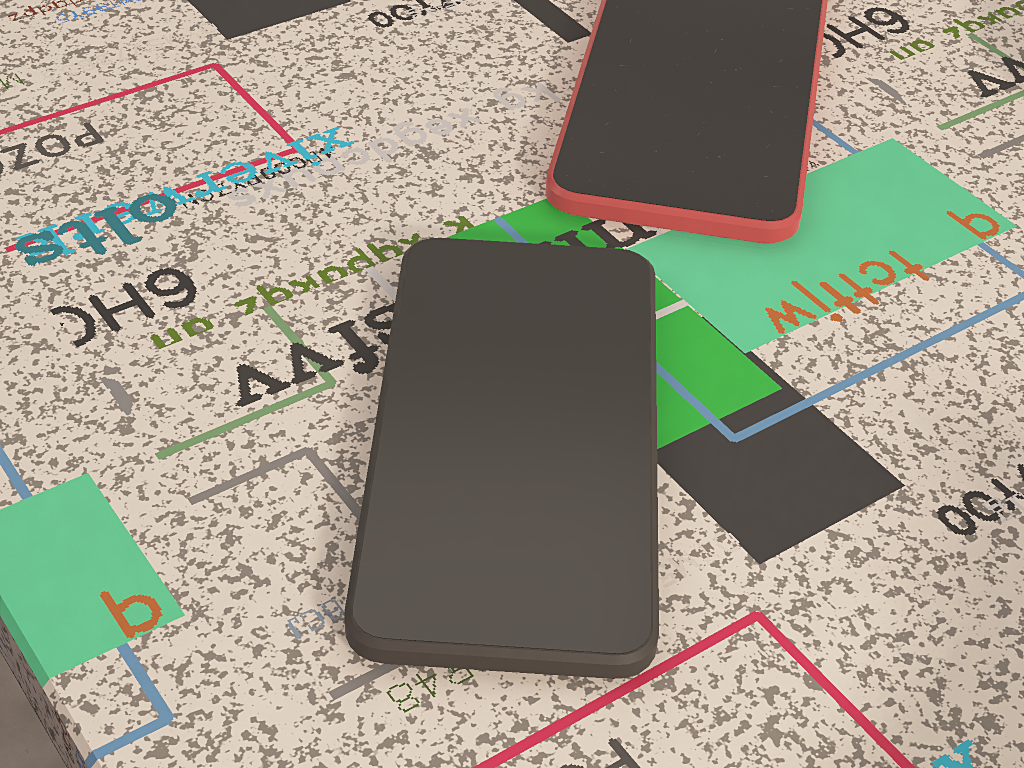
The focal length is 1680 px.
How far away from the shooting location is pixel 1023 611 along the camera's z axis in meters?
0.398

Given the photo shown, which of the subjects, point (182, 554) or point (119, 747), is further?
point (182, 554)

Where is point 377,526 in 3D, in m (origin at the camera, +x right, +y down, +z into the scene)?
(-0.032, 0.034, 0.400)

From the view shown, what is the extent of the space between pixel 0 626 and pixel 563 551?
0.134 meters

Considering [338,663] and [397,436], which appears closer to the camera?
[338,663]

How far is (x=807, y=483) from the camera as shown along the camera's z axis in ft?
1.398

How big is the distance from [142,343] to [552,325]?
0.111 metres

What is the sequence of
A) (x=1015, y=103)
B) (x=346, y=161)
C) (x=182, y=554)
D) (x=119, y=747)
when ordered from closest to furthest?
1. (x=119, y=747)
2. (x=182, y=554)
3. (x=346, y=161)
4. (x=1015, y=103)

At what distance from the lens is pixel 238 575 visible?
39.8cm

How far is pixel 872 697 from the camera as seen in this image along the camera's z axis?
1.241 ft

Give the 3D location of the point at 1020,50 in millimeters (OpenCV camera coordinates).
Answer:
(176, -115, 581)

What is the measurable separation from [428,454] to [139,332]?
0.096 meters

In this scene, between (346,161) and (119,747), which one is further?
(346,161)

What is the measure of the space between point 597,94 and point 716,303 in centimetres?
9.7

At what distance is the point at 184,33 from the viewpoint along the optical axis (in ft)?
1.872

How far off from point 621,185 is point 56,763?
849 mm

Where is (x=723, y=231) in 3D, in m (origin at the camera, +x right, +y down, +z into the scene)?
(0.062, -0.045, 0.495)

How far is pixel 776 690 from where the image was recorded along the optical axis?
1.243ft

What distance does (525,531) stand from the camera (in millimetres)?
400

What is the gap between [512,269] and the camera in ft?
1.547

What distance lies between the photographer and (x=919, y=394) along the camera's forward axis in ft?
1.482

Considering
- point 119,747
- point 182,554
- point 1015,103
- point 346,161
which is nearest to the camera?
point 119,747

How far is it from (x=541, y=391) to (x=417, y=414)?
1.30 inches
